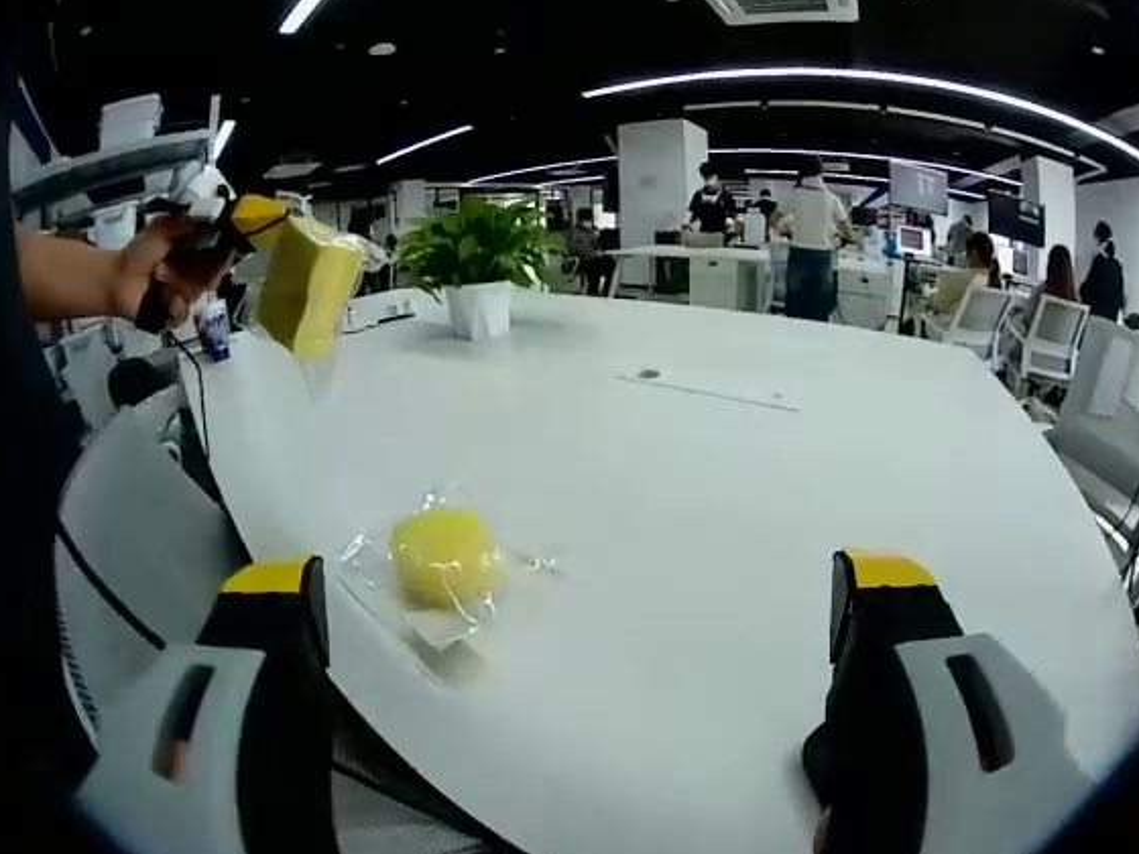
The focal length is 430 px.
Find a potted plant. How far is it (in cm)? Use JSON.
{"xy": [483, 249], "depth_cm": 85.8}
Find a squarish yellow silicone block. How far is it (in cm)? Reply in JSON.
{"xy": [316, 263], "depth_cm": 23.3}
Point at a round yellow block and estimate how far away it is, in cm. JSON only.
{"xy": [442, 547], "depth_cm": 27.0}
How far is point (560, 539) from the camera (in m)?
0.337
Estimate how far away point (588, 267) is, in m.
4.957
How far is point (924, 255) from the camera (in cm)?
234.6
